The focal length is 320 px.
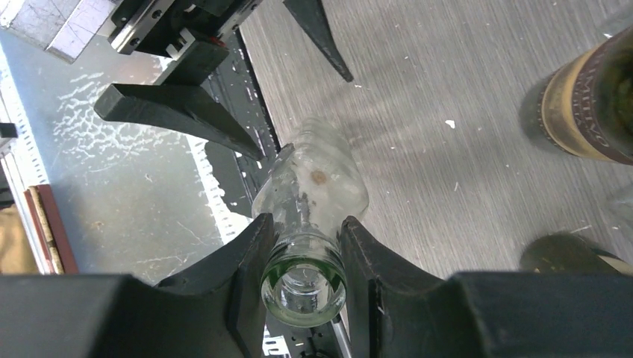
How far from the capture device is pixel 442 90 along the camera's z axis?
1.076 ft

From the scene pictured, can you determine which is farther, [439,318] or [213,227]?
[213,227]

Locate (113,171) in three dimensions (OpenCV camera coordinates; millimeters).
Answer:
(-323, -18, 519)

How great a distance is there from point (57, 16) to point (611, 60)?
0.227 meters

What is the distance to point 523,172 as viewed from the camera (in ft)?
1.018

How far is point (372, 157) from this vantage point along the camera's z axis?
36.4cm

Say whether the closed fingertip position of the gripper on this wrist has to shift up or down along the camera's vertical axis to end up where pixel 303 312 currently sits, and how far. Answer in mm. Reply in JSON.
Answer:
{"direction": "down", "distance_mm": 29}

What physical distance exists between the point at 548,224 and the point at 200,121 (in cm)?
32.7

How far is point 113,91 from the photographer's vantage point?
17.5 cm

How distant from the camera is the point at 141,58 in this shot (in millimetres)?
467

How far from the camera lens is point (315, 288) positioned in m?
0.116

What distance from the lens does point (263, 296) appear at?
0.114 metres

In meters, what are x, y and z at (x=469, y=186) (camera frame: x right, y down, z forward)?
(0.161, 0.003, 0.330)

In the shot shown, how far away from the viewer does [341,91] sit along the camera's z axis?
367mm

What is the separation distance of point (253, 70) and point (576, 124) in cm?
34.0

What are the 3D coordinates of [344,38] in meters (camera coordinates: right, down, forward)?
(0.036, -0.161, 0.358)

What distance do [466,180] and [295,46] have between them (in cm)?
24.4

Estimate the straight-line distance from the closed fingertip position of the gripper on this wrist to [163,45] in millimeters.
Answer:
151

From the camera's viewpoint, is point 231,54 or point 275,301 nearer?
point 275,301

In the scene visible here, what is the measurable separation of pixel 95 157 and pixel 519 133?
0.599 m

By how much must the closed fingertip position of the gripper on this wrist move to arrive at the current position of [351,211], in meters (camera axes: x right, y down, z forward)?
(0.023, -0.003, 0.016)

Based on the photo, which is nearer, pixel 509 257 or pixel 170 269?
pixel 509 257

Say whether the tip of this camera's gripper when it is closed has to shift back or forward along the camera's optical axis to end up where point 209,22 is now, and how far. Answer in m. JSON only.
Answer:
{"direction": "forward", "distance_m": 0.070}

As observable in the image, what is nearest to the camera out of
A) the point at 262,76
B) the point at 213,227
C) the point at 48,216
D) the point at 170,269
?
the point at 262,76

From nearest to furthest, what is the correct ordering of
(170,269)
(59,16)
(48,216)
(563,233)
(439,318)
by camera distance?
1. (439,318)
2. (59,16)
3. (563,233)
4. (170,269)
5. (48,216)

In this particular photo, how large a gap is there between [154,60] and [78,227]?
0.335 metres

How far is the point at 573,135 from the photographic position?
0.186 m
